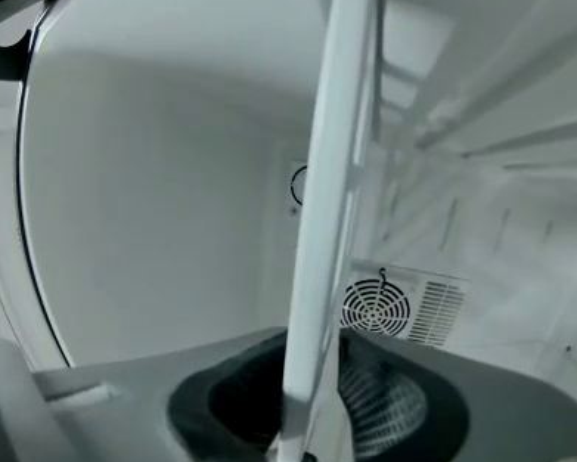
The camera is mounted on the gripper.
Question: the depth at the spot at pixel (295, 216)? Report lengths in centimeters.
Answer: 24.7 cm

Question: What is the depth value of the spot at pixel (502, 256)? Report lengths in centimeters.
Answer: 16.9 cm

Question: how far between the spot at pixel (502, 256) and the spot at pixel (377, 250)
Report lengths in centimeters.
Answer: 13.9 cm

Question: In the actual world, the spot at pixel (478, 201) is how far from the spot at pixel (371, 291)? Report lengths in centimeters.
Answer: 14.5 cm

